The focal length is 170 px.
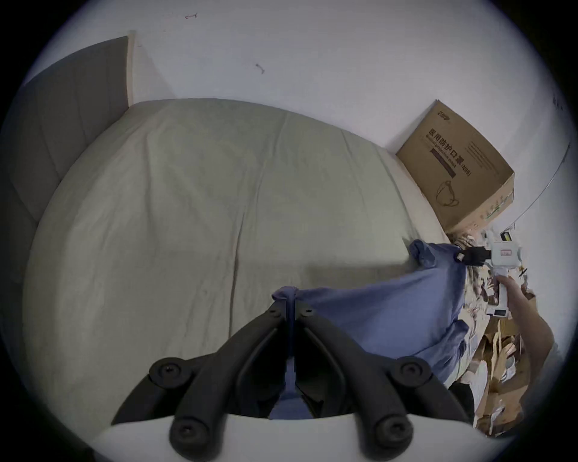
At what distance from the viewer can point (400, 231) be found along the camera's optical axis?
433 mm

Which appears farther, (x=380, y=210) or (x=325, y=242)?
(x=380, y=210)

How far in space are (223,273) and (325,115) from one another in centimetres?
82.1

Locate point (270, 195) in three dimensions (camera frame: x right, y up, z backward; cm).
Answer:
(-3.7, 7.2, -33.0)

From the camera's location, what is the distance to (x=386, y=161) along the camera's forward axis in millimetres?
718

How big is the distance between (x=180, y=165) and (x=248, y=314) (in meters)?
0.320

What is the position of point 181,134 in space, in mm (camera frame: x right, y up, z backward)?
(-292, 263, -354)

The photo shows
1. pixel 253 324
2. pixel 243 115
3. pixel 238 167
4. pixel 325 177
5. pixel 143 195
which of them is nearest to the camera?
pixel 253 324

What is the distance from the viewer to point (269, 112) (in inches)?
22.69

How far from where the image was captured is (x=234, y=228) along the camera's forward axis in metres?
0.268

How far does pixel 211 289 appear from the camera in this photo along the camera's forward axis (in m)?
0.209

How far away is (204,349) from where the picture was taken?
0.164 meters

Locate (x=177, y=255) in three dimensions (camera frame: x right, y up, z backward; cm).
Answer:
(-16.2, -3.5, -21.3)

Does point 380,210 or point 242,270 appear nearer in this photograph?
point 242,270

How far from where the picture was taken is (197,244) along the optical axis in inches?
9.16

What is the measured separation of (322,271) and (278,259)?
0.257 ft

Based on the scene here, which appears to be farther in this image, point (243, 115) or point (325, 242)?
point (243, 115)

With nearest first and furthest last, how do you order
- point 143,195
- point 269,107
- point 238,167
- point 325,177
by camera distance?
1. point 143,195
2. point 238,167
3. point 325,177
4. point 269,107

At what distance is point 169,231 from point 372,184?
1.854 feet

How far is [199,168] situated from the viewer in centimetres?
30.9

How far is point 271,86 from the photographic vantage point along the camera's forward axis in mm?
549

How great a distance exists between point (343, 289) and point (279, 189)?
0.231m

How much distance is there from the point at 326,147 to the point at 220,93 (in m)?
0.518
